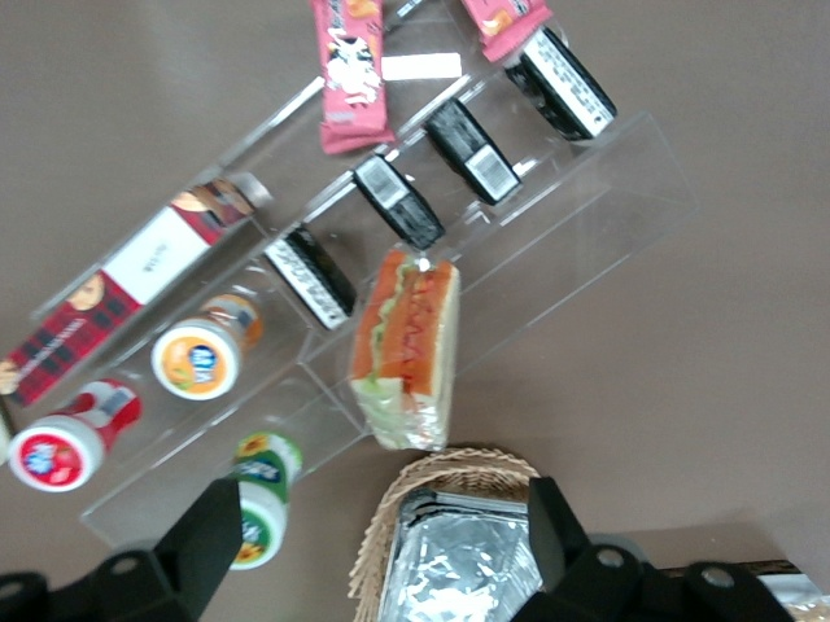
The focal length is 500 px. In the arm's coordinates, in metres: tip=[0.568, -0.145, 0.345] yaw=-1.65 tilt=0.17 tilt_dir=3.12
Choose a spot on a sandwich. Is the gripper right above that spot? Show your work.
Sandwich: at (407, 347)
Where the gripper would land: (400, 349)
Error right in the picture ≈ 0.004 m
Error up in the picture ≈ -0.001 m
Picture right, in the arm's axes = (cos(yaw), sin(yaw)) = (cos(-1.65), sin(-1.65)) = (-0.079, -0.997)
Picture up, in the arm's axes = (-sin(yaw), cos(yaw)) = (0.997, -0.079)
Move = error right × picture right + error up × picture up = 0.004 × (-0.079, -0.997) + (-0.001) × (0.997, -0.079) = (-0.001, -0.004) m
Target = tip + move = (0.568, -0.145) + (-0.001, -0.004) = (0.567, -0.149) m
Length of the move = √((-0.001)² + (-0.004)²) = 0.004 m
Lined up (within 0.02 m)? 0.004 < 0.02, so yes
